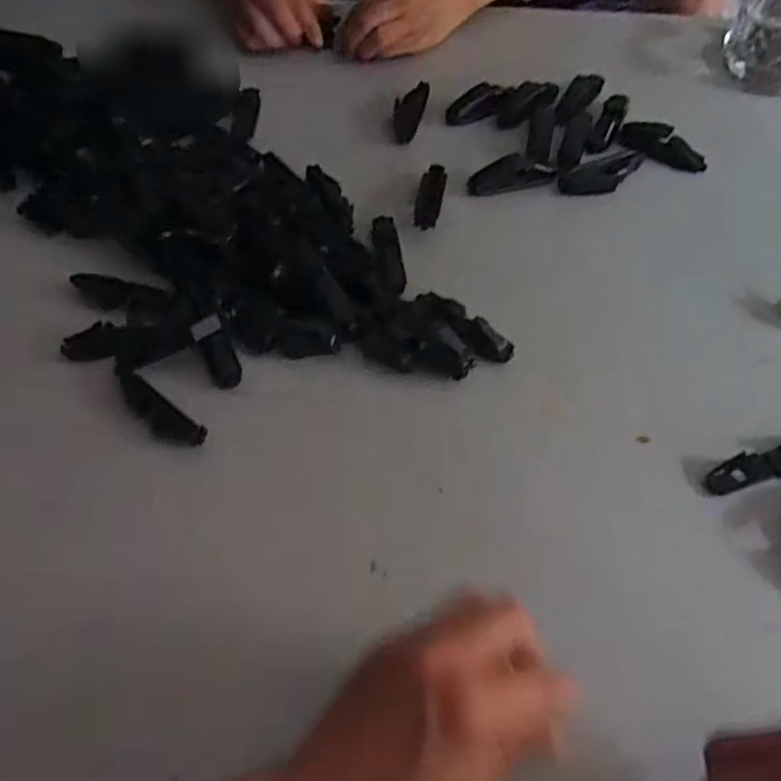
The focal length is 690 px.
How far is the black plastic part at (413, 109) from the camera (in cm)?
61.9
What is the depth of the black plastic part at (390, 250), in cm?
52.0
